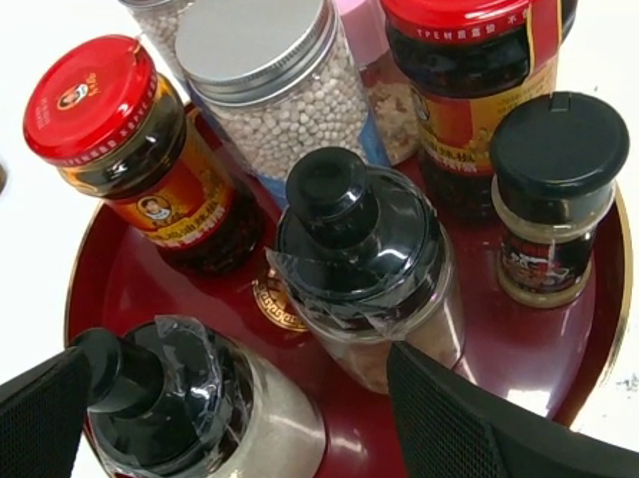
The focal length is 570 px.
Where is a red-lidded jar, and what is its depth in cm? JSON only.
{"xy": [105, 118], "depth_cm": 22.5}
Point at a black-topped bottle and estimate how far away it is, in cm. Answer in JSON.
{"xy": [360, 256], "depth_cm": 18.2}
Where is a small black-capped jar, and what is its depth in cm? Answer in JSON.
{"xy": [560, 146], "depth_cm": 17.9}
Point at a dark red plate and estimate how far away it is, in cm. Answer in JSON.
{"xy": [542, 358], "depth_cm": 25.5}
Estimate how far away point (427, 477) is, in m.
0.117
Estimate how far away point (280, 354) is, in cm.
30.8
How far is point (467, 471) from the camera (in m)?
0.094
